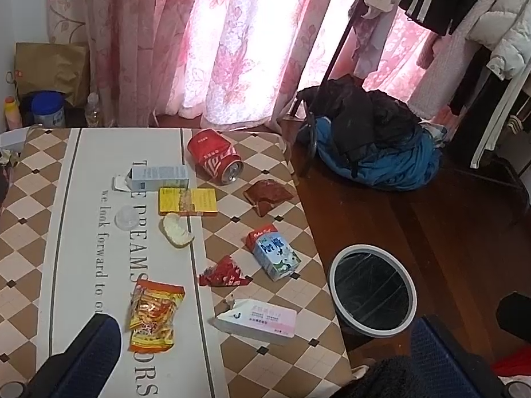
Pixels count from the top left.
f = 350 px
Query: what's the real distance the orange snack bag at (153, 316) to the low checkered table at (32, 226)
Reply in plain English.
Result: approx 26.9 cm
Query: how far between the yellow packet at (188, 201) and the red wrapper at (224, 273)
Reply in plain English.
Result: It comes to 15.7 cm.
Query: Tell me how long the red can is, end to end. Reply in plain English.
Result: 11.5 cm.
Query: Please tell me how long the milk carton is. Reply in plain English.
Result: Probably 9.1 cm.
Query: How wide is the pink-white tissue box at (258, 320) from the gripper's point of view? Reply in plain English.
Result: 5.5 cm
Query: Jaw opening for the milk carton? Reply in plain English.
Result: Looks like 5.8 cm.
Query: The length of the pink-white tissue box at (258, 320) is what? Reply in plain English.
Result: around 10.3 cm
